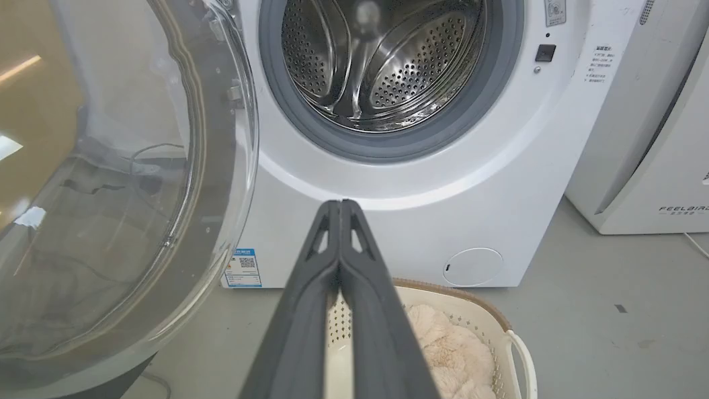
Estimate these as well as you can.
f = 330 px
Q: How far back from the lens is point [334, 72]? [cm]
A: 77.8 centimetres
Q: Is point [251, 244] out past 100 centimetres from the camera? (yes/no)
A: no
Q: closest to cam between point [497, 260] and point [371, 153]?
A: point [371, 153]
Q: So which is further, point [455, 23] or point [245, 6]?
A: point [455, 23]
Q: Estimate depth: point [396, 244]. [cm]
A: 60.0 centimetres
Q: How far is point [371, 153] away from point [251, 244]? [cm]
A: 27.5 centimetres
